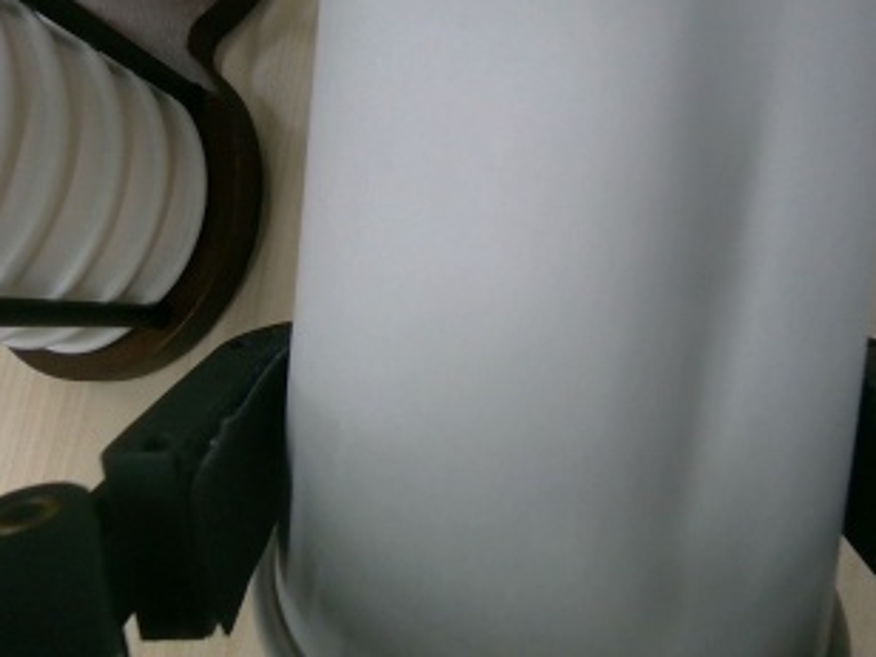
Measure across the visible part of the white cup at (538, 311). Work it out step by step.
Physical size: about 5.6 cm
Edge pixels: (297, 296), (868, 332)
Size in pixels = sqrt((868 - 297)^2 + (332 - 296)^2) = 572 px
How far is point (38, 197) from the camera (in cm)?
12.9
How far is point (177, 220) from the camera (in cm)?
16.4
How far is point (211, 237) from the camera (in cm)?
17.1
